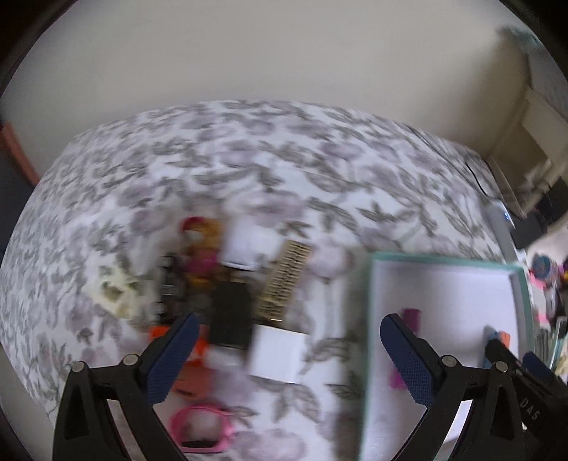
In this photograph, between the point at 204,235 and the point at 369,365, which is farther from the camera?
the point at 204,235

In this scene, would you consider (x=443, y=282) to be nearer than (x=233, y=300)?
No

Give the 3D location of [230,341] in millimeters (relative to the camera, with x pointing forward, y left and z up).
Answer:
(143, 41, -66)

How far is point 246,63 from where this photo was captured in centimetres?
31.8

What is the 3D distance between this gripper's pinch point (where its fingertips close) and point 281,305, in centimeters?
5.3

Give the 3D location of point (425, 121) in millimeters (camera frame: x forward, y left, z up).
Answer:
(371, -321, 298)

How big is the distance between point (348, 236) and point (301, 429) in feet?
0.658

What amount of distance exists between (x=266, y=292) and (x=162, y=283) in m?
0.095

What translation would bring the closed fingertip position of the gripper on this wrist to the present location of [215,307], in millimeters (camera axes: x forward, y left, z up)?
(26, 55, -10)

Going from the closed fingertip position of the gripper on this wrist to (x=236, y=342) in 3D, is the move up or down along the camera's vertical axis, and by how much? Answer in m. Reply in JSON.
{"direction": "down", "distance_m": 0.032}

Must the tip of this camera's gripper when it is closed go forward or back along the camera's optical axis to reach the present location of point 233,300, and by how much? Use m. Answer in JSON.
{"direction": "forward", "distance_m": 0.030}

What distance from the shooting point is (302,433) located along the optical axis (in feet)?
0.462

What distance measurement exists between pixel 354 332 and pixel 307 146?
0.851 ft

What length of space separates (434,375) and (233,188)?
26.5cm

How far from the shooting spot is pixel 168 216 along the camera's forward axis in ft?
0.783

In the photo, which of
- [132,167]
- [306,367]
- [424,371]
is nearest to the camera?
[424,371]

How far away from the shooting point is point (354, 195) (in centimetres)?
25.6

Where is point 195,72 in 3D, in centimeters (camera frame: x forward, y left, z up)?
(33.0, 20.2, 38.7)

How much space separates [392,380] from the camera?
0.522 ft

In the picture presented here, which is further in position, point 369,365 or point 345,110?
point 345,110

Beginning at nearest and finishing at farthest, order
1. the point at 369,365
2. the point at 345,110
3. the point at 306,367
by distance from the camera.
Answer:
1. the point at 369,365
2. the point at 306,367
3. the point at 345,110

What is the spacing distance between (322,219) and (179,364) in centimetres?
20.1

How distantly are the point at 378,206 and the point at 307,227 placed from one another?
9.7 centimetres

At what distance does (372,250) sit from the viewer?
22.5cm

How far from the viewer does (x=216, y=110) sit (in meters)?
0.358

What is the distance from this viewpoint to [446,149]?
13.39 inches

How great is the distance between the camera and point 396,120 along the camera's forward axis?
38.3 cm
